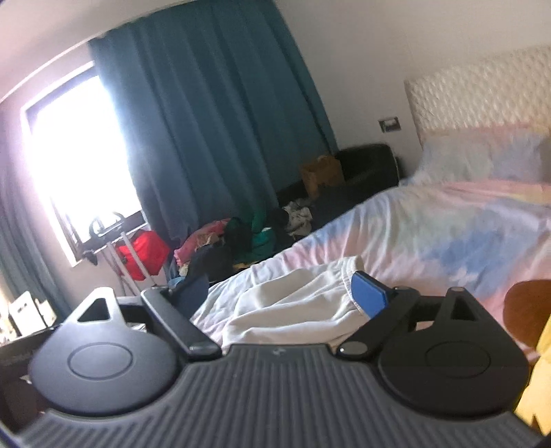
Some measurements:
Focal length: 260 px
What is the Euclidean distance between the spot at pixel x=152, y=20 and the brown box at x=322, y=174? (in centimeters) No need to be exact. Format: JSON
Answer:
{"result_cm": 186}
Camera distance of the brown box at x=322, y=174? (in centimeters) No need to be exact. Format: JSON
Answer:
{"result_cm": 173}
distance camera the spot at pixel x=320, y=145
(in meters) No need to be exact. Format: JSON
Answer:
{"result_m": 2.00}
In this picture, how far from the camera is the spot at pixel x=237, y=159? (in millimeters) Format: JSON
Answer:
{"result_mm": 1773}
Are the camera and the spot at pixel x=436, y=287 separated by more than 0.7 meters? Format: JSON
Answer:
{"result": false}
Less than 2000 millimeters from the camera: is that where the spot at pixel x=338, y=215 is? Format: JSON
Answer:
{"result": true}
